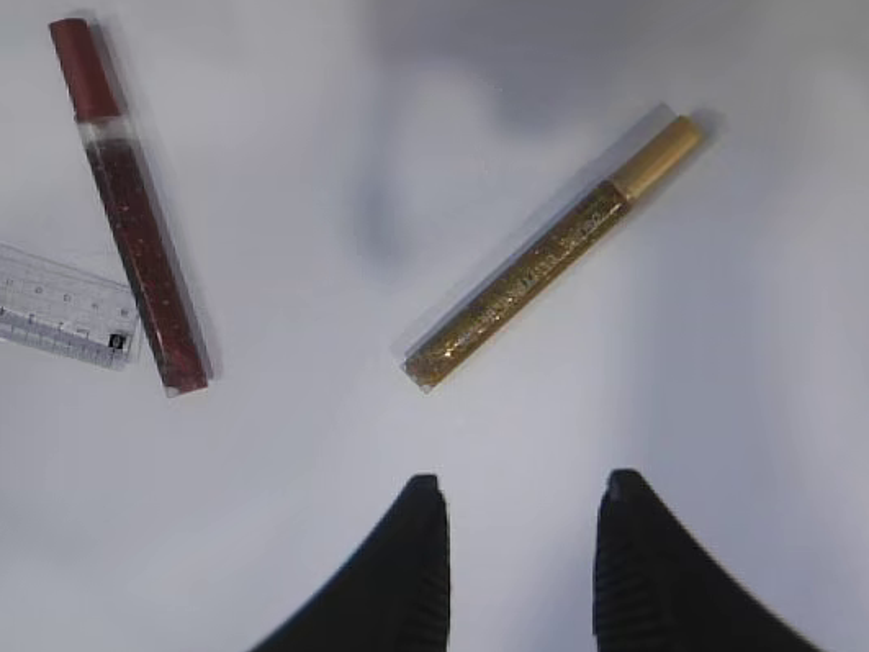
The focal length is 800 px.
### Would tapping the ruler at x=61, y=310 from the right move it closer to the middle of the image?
No

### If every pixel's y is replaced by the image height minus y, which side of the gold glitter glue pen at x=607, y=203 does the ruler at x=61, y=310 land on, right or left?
Left

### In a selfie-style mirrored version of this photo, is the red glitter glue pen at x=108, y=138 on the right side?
Yes

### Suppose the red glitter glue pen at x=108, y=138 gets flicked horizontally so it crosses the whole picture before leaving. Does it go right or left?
Right

